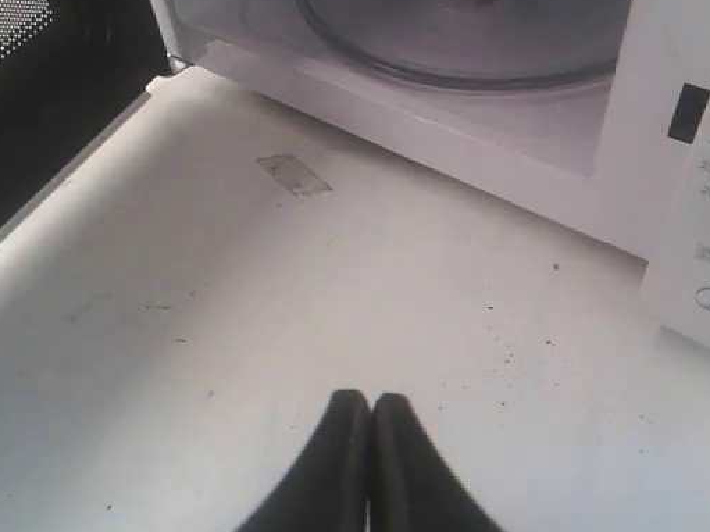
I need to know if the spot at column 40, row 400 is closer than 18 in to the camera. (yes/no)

yes

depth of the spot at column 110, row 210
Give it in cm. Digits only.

41.5

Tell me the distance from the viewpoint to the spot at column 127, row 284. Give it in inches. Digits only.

14.6

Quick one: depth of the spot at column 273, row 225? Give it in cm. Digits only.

39.0

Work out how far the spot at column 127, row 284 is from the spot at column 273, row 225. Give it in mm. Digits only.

84

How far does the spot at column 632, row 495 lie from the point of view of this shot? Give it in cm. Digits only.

26.0

